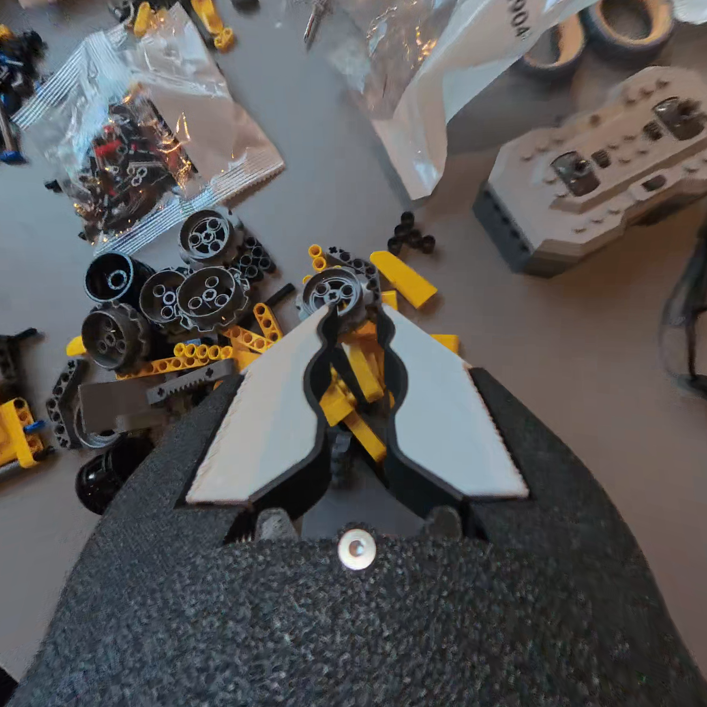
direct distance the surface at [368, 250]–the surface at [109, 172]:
17.1 cm
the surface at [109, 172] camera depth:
20.2 cm
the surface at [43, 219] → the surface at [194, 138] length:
12.0 cm
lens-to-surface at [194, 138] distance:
18.8 cm
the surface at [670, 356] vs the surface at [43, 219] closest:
The surface at [670, 356]
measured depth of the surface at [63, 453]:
19.3 cm
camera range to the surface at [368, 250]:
18.3 cm
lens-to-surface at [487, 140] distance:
18.0 cm
